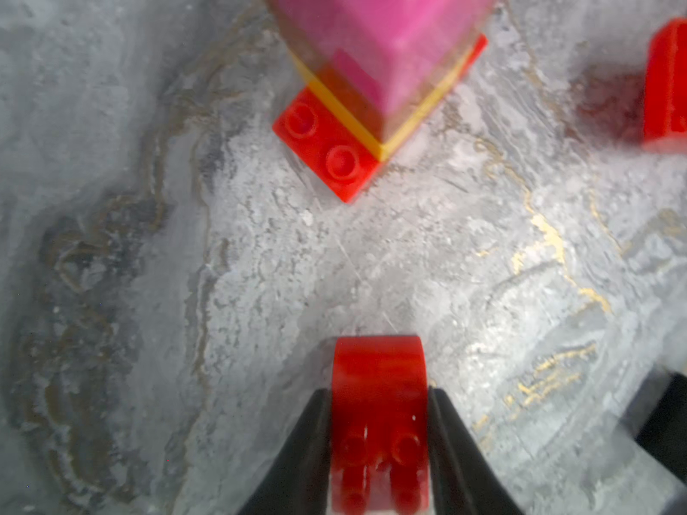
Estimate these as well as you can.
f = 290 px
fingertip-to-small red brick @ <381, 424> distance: 0.9 cm
